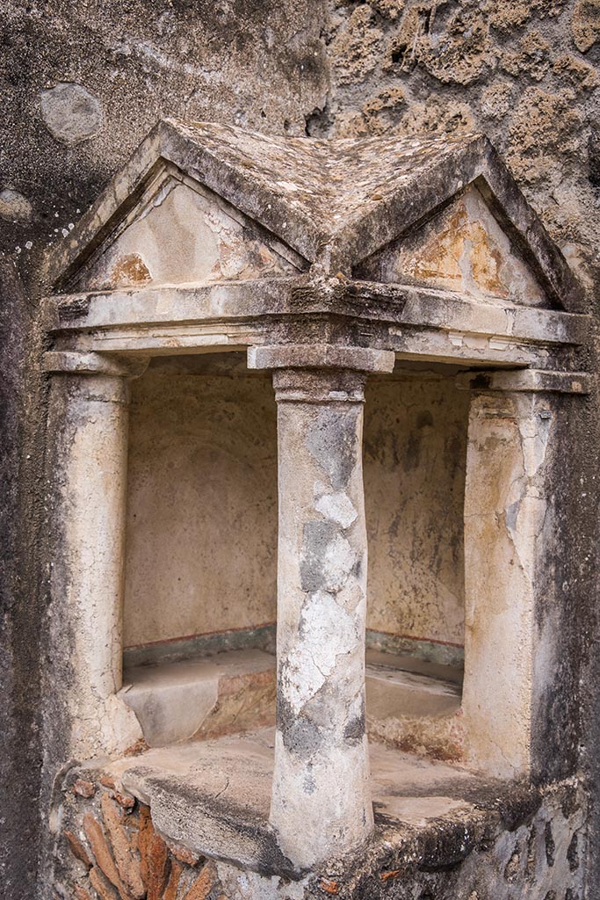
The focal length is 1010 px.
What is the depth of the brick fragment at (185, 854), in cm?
373.8
